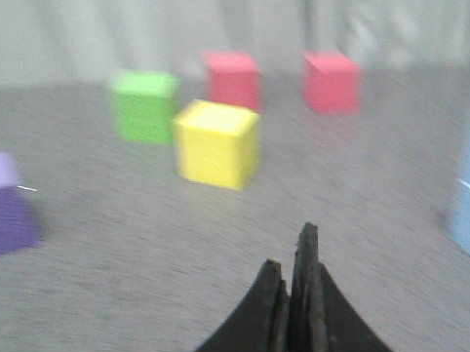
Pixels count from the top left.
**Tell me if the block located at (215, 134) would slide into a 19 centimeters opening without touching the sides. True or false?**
True

